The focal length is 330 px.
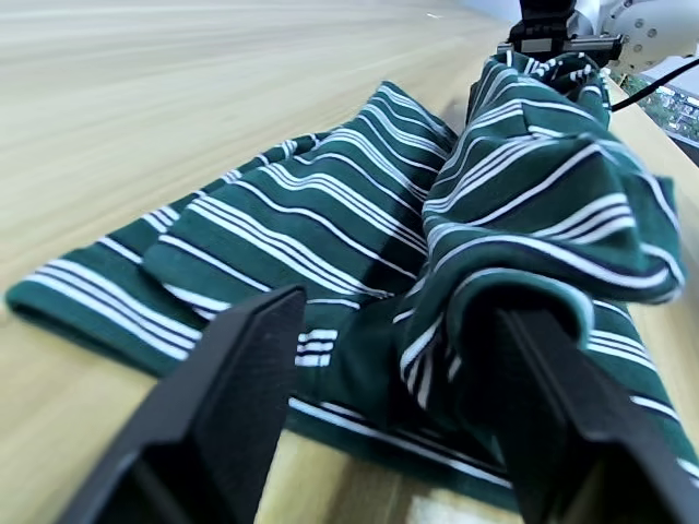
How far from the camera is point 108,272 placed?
0.393 feet

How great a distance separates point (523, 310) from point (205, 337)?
0.068m

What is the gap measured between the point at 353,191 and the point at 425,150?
0.100 metres

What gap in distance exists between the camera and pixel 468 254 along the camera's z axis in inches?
3.25

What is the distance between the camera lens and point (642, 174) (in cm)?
9.4

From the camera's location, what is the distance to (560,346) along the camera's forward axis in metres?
0.065

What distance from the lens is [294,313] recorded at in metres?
0.088

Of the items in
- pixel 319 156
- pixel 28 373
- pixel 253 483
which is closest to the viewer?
pixel 253 483

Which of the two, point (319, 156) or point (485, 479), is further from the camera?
point (319, 156)

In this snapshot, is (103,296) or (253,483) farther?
(103,296)

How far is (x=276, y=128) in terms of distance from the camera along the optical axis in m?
0.230

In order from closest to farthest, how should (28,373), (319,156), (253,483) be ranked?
(253,483) → (28,373) → (319,156)

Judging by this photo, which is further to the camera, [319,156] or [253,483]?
[319,156]

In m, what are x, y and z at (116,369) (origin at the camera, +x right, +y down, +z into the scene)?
(-0.077, 0.028, 0.105)

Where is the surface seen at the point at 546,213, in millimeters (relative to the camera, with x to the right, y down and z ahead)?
(56, -20, 98)

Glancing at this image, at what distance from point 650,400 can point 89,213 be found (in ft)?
0.790

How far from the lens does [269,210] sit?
6.04 inches

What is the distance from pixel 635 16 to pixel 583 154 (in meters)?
0.327

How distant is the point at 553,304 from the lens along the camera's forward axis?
7.4 centimetres

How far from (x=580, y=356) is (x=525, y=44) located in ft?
1.223

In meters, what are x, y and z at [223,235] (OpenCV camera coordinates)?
(-0.055, -0.019, 0.135)

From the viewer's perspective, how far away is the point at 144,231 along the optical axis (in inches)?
5.24

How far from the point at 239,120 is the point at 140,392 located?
0.620 ft
